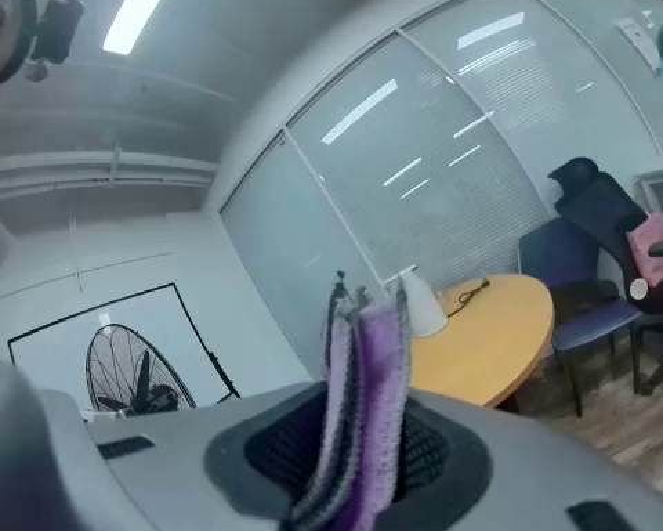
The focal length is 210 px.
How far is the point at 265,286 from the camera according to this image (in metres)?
1.894

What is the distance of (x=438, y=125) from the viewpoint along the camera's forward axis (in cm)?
98.9

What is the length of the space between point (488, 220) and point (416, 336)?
0.795 meters

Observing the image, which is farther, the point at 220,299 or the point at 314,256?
the point at 220,299

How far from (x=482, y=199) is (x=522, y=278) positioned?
1.778 ft

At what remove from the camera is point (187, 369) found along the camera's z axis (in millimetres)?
1195

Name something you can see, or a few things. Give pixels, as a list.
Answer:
- folded purple-and-grey cloth (368, 396)

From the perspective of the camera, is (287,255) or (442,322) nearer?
(442,322)

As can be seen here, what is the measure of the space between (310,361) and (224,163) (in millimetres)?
2081

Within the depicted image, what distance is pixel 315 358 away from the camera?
177.7 cm

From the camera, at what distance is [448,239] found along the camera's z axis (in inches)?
43.25

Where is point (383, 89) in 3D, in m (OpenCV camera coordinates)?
(0.302, -1.138, 1.092)

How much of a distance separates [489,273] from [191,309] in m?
2.237

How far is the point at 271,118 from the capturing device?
153.5 cm

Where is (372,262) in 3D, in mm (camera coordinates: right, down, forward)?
(270, -24, 1366)

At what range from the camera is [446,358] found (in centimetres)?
50.3

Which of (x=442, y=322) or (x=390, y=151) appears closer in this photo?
(x=442, y=322)

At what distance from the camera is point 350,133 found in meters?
1.266
